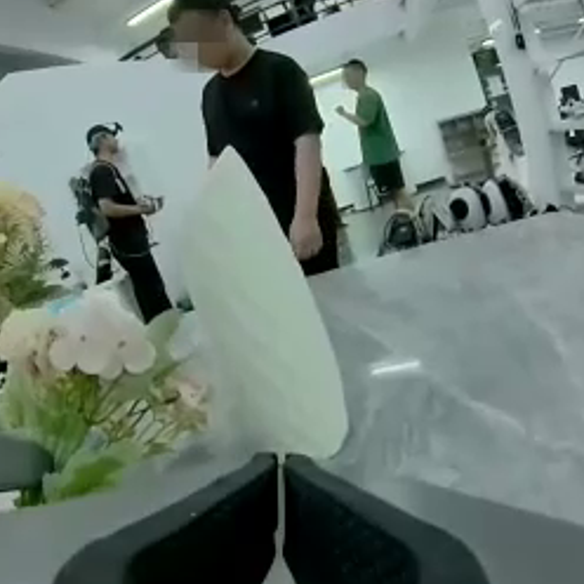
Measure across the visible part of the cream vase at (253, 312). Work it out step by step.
Real size ≈ 6.5 cm
Endpoints: (205, 331), (309, 292)
Apparent size = √((309 - 205)² + (331 - 292)²) = 111 px
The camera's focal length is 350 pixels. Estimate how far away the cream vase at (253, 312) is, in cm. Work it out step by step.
Depth = focal length × real size / apparent size = 350 × 6.5 / 111 = 20.5 cm
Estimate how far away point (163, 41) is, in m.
4.684
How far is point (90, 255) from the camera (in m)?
3.983
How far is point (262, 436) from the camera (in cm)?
22.3
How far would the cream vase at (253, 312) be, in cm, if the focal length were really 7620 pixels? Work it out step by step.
Depth = focal length × real size / apparent size = 7620 × 6.5 / 111 = 446.2 cm
